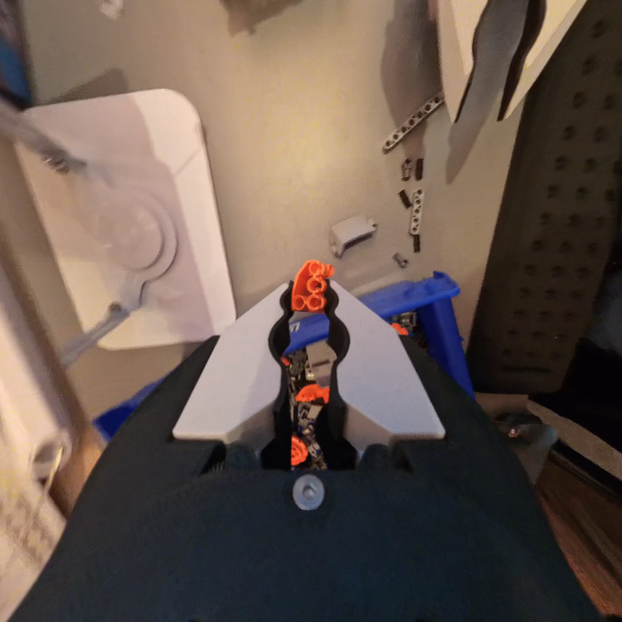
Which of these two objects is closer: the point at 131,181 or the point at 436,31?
the point at 436,31

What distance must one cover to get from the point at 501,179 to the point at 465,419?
260 mm

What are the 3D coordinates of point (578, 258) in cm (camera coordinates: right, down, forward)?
(23.9, -4.7, 23.3)

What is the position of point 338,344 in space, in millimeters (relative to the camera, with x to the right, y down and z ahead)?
(11, 14, 106)

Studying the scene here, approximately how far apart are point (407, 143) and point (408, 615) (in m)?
0.280

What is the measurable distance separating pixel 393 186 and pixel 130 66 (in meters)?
0.245

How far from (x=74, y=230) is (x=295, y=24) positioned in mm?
268

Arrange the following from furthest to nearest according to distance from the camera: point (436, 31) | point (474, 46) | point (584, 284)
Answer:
point (584, 284), point (436, 31), point (474, 46)

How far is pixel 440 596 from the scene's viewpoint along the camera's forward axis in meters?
0.038

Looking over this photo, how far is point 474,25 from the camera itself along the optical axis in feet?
0.429

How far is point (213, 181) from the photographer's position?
243 mm

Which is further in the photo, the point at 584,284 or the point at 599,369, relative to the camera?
the point at 599,369

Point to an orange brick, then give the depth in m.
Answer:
(311, 287), 0.123 m

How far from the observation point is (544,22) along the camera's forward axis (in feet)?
0.406

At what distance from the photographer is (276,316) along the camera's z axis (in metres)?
0.104

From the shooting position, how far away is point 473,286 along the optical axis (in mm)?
264

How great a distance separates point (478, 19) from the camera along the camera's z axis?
129 millimetres

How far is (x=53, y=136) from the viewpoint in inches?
9.09
